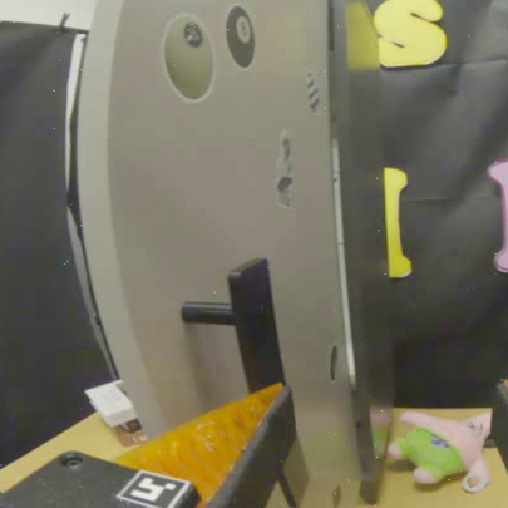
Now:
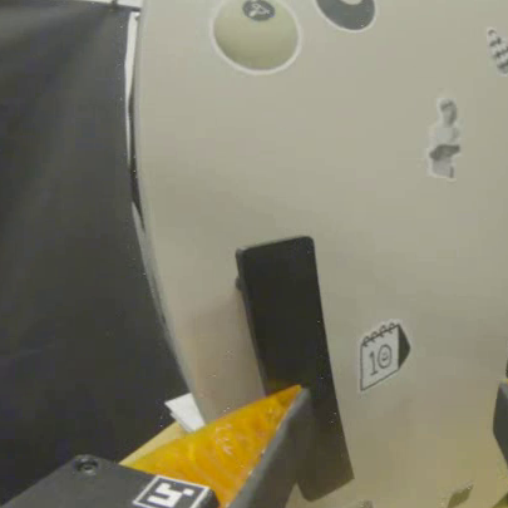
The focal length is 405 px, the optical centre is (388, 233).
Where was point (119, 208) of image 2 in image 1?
[56, 217]
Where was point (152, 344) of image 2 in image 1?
[81, 340]
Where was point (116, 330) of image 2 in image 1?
[52, 328]
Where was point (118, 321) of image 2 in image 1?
[54, 320]
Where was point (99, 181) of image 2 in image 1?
[41, 192]
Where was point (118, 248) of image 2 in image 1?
[55, 254]
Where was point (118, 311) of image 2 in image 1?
[54, 311]
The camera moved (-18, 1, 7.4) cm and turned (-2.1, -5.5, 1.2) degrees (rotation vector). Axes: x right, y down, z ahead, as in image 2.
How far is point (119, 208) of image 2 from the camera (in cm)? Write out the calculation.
Same point in image 1: (56, 217)
Lens distortion: too large to triangulate
Depth: about 97.7 cm
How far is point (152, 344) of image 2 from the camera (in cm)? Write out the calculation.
Same point in image 1: (81, 340)
Lens distortion: too large to triangulate
Depth: about 102.7 cm
